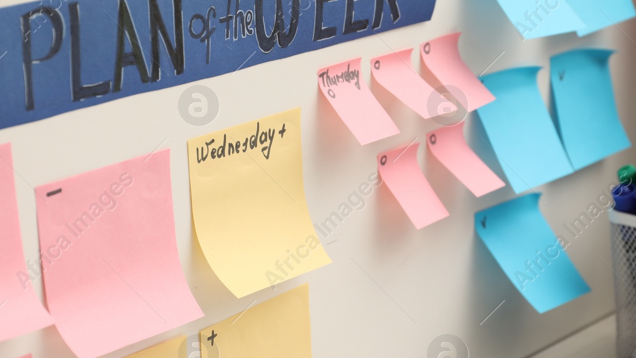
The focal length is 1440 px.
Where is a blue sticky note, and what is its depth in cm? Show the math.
Location: (522, 129)
Edge pixels: (503, 70), (540, 183)
Apparent size = √((540 - 503)² + (183 - 70)²) = 119 px
True size ≈ 6.4 cm
Depth = focal length · true size / apparent size = 1440 · 6.4 / 119 = 77.4 cm
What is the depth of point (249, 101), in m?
0.641
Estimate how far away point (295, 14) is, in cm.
64.8
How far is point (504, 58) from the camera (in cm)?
75.4
